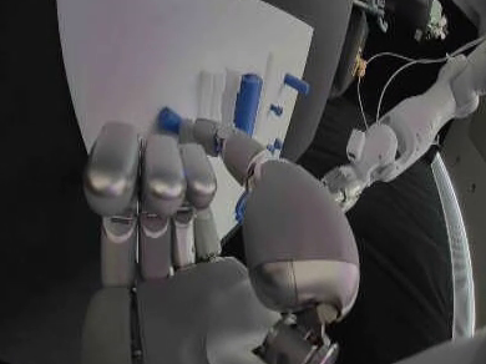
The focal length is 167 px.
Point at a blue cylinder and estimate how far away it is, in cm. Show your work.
Pixel: (250, 103)
Edges: (235, 102), (259, 105)
Apparent size = √((259 − 235)² + (105 − 102)²) = 24 px
Physical size ≈ 2.6 cm
Distance from the camera = focal length × physical size / apparent size = 167 × 2.6 / 24 = 18.1 cm
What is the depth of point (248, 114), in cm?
17.9
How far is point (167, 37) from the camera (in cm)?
10.9
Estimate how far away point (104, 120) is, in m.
0.104
